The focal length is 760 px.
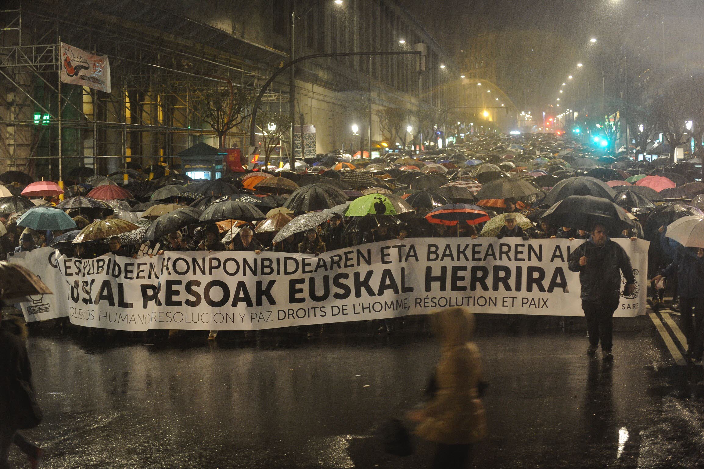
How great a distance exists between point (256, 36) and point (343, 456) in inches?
1950

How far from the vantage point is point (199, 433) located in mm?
6367

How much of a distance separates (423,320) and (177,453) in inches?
227

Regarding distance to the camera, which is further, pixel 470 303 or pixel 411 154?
pixel 411 154

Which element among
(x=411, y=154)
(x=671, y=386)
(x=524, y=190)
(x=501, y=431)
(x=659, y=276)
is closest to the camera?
(x=501, y=431)

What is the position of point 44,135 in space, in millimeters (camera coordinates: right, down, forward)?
(-11871, -3822, 29438)

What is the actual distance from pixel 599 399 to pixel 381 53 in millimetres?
21366

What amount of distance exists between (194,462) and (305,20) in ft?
211

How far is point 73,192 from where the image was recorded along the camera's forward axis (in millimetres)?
19906

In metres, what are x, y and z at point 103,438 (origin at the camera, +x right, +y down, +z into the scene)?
(-2.04, 1.68, 6.28)

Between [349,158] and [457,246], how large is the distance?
1535 inches

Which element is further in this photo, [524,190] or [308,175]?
[308,175]

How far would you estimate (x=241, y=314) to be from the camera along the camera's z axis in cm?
1005

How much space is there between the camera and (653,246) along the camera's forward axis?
12.6 metres

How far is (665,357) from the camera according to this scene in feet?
28.7

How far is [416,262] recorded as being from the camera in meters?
10.5

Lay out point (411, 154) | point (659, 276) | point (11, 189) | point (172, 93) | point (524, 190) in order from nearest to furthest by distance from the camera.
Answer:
1. point (659, 276)
2. point (524, 190)
3. point (11, 189)
4. point (172, 93)
5. point (411, 154)

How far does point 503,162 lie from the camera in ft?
126

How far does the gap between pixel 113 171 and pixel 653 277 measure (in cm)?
2710

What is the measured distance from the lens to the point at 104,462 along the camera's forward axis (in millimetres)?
5742

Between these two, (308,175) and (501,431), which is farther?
(308,175)

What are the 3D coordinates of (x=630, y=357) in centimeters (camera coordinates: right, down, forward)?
(320, 141, 876)

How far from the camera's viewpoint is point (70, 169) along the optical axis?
31.1m
